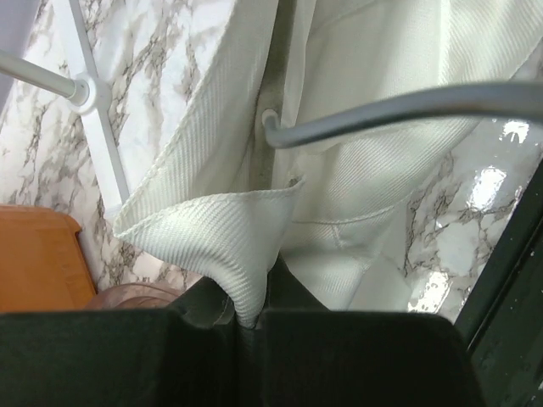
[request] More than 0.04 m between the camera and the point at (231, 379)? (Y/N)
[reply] Y.
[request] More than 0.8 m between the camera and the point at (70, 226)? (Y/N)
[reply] N.
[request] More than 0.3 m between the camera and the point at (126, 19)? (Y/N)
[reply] Y.
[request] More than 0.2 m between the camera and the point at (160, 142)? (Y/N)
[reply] Y.
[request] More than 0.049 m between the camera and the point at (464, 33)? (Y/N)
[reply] Y.
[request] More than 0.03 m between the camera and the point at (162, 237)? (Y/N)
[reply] Y.
